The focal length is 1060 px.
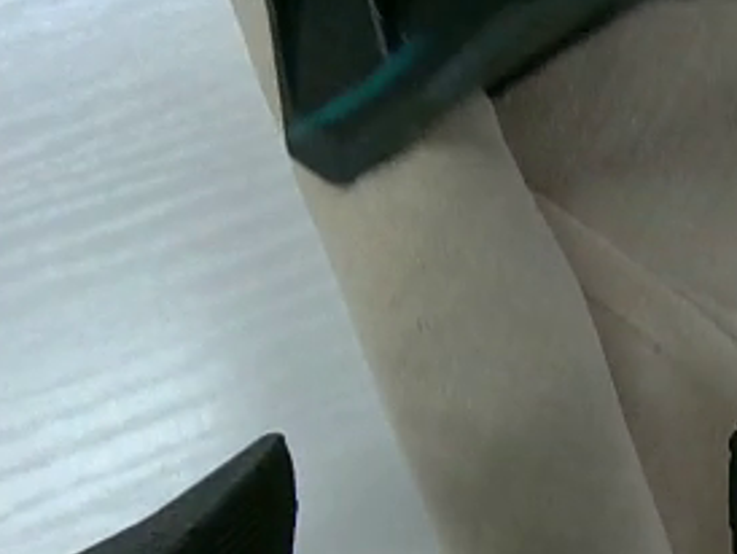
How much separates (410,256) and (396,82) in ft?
0.12

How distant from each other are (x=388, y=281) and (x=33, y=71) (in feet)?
0.24

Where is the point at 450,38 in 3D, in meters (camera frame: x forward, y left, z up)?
(0.126, -0.010, 0.028)

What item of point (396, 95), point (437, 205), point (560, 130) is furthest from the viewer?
point (560, 130)

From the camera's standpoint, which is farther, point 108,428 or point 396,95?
point 108,428

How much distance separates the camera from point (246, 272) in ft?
0.63

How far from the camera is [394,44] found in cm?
13.9

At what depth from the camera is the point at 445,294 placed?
0.17m

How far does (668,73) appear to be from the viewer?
186mm

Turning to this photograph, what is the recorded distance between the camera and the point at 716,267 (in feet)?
0.62

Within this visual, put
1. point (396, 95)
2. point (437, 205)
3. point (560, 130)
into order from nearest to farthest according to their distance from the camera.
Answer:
point (396, 95) < point (437, 205) < point (560, 130)

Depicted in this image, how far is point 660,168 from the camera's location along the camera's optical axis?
7.41 inches

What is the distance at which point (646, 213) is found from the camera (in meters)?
0.19

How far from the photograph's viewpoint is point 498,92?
0.19 meters

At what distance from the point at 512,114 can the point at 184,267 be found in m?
0.06

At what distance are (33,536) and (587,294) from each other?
10.9 cm

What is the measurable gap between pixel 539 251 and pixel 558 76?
36 mm

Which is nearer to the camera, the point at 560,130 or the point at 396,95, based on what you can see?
the point at 396,95

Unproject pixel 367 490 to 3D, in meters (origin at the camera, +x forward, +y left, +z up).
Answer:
(0.196, 0.000, -0.040)

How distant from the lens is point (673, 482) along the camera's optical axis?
0.635ft

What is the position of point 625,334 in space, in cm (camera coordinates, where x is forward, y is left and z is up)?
(19.1, -4.8, -1.1)

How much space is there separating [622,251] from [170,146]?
0.08 metres
